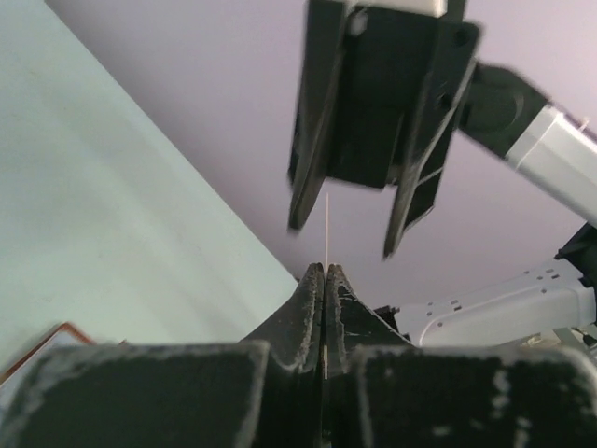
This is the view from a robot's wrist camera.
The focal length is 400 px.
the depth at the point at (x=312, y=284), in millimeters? approximately 121mm
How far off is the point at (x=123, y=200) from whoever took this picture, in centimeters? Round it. approximately 48cm
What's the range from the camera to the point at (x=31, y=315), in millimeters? approximately 304mm
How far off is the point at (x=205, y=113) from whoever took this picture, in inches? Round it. approximately 28in
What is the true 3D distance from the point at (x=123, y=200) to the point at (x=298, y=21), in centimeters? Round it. approximately 40cm
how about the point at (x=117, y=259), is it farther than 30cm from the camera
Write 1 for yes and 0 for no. 1
